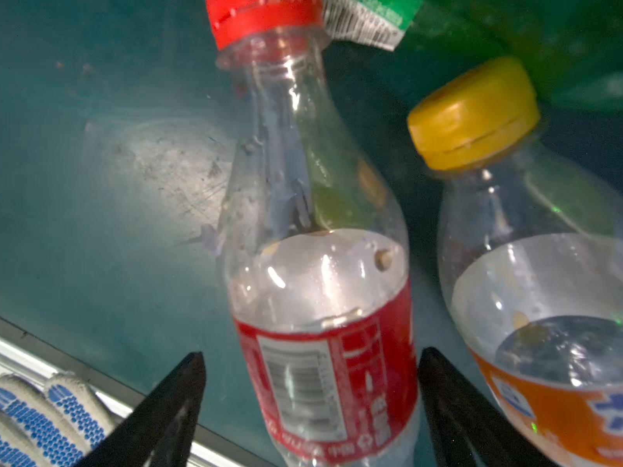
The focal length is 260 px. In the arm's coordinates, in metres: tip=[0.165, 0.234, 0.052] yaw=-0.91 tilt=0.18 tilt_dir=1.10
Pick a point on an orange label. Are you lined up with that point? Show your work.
Orange label: at (611, 425)
Spot straight below the gripper: (298, 365)
Error right in the picture ≈ 0.085 m
Error up in the picture ≈ 0.006 m (measured parallel to the ground, though from here the point appears below the landing spot)
Picture right, in the arm's axes = (cos(yaw), sin(yaw)) = (cos(-0.91), sin(-0.91)) = (0.614, -0.790)
Picture up, in the arm's axes = (-sin(yaw), cos(yaw)) = (0.790, 0.614)
Move = error right * picture right + error up * picture up = 0.085 * (0.614, -0.790) + 0.006 * (0.790, 0.614) = (0.057, -0.063) m
Goal = tip + move = (0.165, 0.234) + (0.057, -0.063) = (0.222, 0.171) m
Length of the move = sqrt(0.057^2 + (-0.063)^2) = 0.085 m
Lined up (within 0.02 m)? 0.085 >= 0.02, so no
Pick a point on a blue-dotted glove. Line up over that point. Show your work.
Blue-dotted glove: at (17, 427)
Spot straight below the gripper: (298, 365)
Error right in the picture ≈ -0.181 m
Error up in the picture ≈ -0.096 m
Picture right, in the arm's axes = (cos(yaw), sin(yaw)) = (cos(-0.91), sin(-0.91)) = (0.614, -0.790)
Picture up, in the arm's axes = (-sin(yaw), cos(yaw)) = (0.790, 0.614)
Move = error right * picture right + error up * picture up = -0.181 * (0.614, -0.790) + (-0.096) * (0.790, 0.614) = (-0.187, 0.084) m
Goal = tip + move = (0.165, 0.234) + (-0.187, 0.084) = (-0.022, 0.318) m
Length of the move = sqrt((-0.187)^2 + 0.084^2) = 0.205 m
Already lined up (within 0.02 m)? 0.205 >= 0.02, so no
